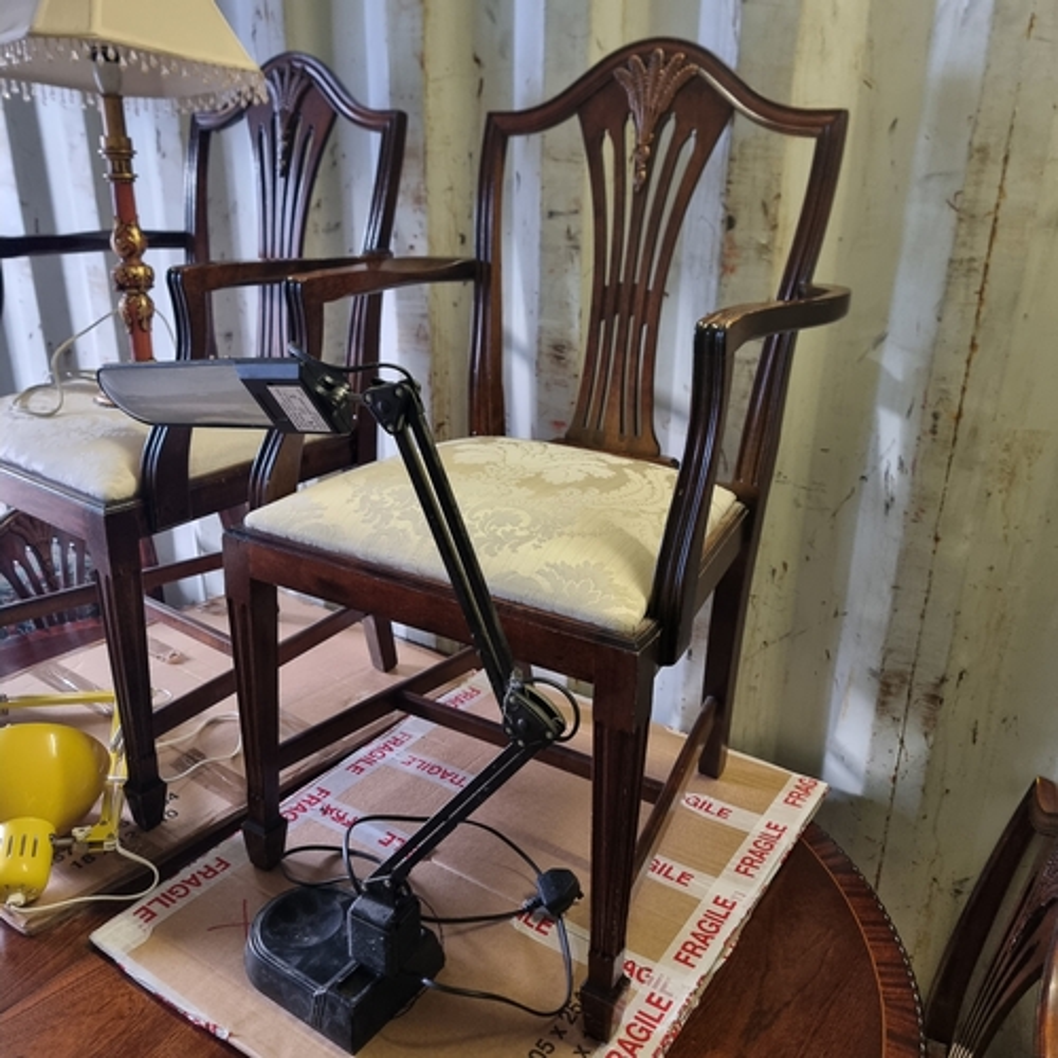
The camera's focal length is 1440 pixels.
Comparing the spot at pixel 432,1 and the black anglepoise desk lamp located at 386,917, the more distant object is the spot at pixel 432,1.
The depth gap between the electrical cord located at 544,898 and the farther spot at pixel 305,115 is 1 ft.
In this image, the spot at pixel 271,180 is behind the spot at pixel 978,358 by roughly 1 ft.
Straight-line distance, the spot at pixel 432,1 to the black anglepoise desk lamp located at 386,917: 3 ft.
